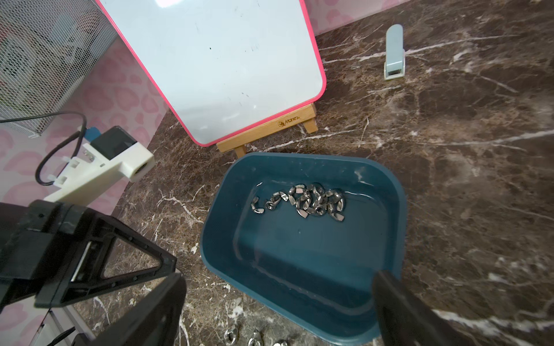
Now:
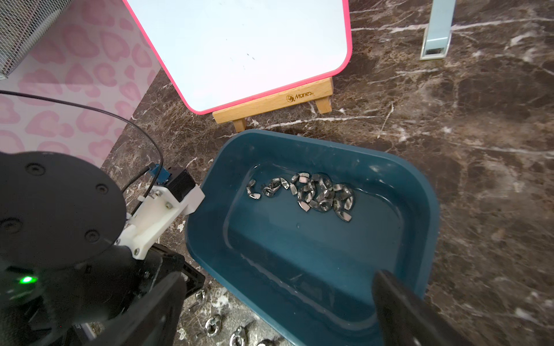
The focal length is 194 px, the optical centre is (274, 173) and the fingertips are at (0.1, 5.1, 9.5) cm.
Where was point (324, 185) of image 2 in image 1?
[318, 192]
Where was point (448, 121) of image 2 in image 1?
[414, 126]
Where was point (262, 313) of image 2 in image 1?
[279, 309]
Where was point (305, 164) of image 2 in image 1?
[300, 177]
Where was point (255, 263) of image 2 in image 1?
[265, 270]
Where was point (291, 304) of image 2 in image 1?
[300, 301]
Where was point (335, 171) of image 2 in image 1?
[325, 180]
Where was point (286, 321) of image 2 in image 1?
[299, 313]
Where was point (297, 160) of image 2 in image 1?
[292, 174]
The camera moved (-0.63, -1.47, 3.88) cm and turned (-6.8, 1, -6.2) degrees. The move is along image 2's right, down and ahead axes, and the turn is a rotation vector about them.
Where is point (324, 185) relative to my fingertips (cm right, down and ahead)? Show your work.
In image 1: (318, 192)
Lens distortion: small
With the camera's turn undone = (318, 192) rotated by (6.8, -1, 6.2) degrees = (313, 173)
Disparity in y = 173 - 185 = -12 px
Pixels from centre = 173 - 173 = 0 px
Depth = (focal length * move down - pixels from centre * move ahead) / disparity = (194 * (-1.47) - 0 * 3.88) / (-12) = (-285.18 - 0) / (-12) = -285.18 / (-12) = 23.8 cm
Right of the camera ~ 6.2 cm
Down from the camera ~ 1.3 cm
From the fingertips = (right, down, depth) - fingertips = (6.2, 1.3, 23.8) - (0.1, 5.1, 9.5) = (6.1, -3.8, 14.3) cm
Between the fingers? no
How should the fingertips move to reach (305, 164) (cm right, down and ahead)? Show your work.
In image 1: (300, 177)
Lens distortion: small
With the camera's turn undone = (300, 177) rotated by (6.8, -1, 6.2) degrees = (297, 157)
Disparity in x = 297 - 305 = -8 px, too small to triangulate
Depth by eye ~ 25.8 cm
Right of the camera = (x - centre x) * depth / focal length = (305 - 274) * 25.8 / 194 = 4.1 cm
Down from the camera = (y - centre y) * depth / focal length = (164 - 173) * 25.8 / 194 = -1.2 cm
From the fingertips = (right, down, depth) - fingertips = (4.1, -1.2, 25.8) - (0.1, 5.1, 9.5) = (4.0, -6.3, 16.3) cm
Between the fingers? no
